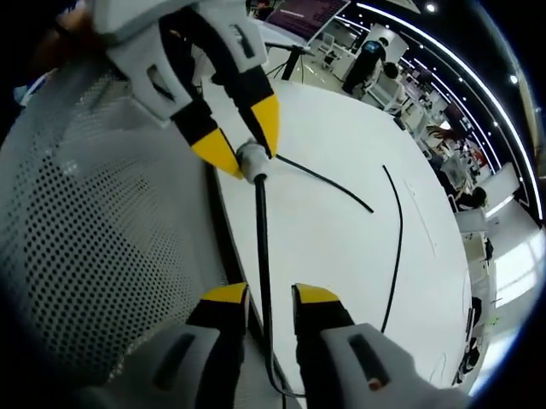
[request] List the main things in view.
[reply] Gripper jaws, black cables, white table, grey mesh, people
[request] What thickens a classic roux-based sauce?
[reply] Flour cooked in fat
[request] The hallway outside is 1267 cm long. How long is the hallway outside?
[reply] The hallway outside is 1267 cm long.
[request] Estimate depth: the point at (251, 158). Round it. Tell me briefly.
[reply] I'd say 4 inches.
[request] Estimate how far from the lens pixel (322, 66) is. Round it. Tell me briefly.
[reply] It's roughly 134 inches from the lens.
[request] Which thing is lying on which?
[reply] Black cables are lying on a white table.
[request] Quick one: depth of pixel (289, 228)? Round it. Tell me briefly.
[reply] 11 inches, roughly.
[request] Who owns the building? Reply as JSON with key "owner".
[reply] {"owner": "can't tell from the photo"}
